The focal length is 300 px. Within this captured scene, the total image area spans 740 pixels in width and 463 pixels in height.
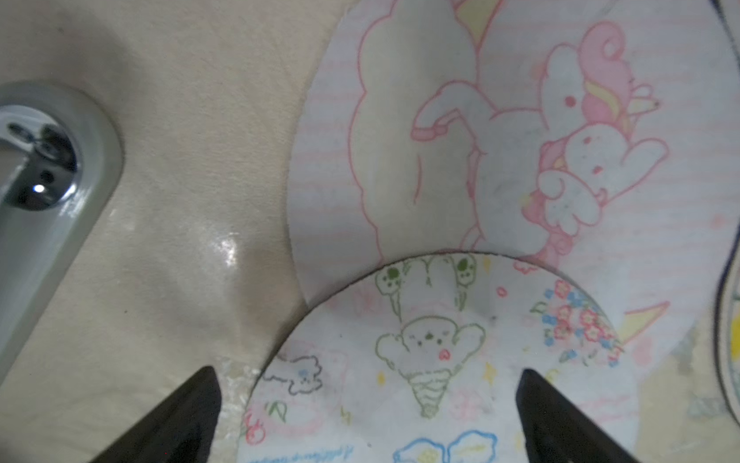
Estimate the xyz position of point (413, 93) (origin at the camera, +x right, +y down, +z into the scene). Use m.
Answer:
(0.015, -0.043, 0.097)

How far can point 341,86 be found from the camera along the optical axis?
9.6 centimetres

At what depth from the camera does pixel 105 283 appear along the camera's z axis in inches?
4.16

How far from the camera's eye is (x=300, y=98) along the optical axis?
9.6 centimetres

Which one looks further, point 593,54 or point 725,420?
point 725,420

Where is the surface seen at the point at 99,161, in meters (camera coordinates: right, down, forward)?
(-0.084, -0.021, 0.095)

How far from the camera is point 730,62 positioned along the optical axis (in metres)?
0.100

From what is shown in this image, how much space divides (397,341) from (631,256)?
9.9 centimetres

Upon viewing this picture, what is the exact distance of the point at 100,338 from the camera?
11.0cm

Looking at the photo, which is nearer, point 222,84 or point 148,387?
point 222,84

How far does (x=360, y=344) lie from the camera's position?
0.381ft

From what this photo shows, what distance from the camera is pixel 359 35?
0.093m

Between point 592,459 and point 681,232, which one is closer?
point 592,459

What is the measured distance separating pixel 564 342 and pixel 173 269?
0.152 meters

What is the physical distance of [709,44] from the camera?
0.321 feet

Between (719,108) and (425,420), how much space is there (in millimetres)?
159

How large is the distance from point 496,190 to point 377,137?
0.153 feet
